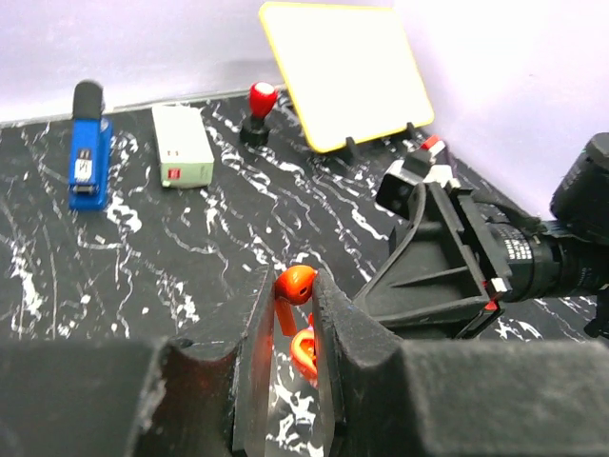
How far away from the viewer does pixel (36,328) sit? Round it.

About 28 cm.

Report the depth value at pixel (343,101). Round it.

The depth is 54 cm.

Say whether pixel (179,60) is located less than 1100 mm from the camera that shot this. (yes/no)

yes

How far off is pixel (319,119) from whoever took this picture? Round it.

It's about 50 cm away.

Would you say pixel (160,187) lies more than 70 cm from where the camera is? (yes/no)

no

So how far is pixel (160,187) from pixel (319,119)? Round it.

~23 cm

